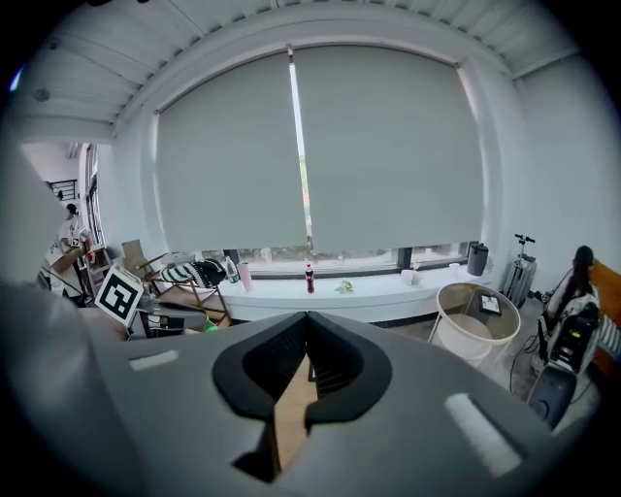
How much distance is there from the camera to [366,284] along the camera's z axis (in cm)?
116.0

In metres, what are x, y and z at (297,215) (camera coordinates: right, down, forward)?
(-0.100, -0.223, 1.114)

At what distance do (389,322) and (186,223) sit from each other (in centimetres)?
216.2

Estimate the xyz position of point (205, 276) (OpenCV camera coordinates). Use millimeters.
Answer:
(-798, 246, 960)

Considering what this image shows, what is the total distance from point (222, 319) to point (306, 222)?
3.810 feet

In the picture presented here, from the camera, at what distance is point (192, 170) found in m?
1.08

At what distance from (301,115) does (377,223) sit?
40.06 inches

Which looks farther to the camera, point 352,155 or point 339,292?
point 339,292

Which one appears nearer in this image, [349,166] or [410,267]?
[349,166]

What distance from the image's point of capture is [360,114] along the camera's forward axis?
84.9cm

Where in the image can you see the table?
(289,418)

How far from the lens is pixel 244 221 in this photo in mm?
1174

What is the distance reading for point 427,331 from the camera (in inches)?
37.78

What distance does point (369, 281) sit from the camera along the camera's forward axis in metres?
1.20

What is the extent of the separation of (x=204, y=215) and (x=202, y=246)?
12.43 inches

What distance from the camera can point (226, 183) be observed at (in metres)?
1.10

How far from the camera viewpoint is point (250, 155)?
1015mm

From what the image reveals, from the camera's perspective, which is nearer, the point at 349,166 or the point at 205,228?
the point at 349,166
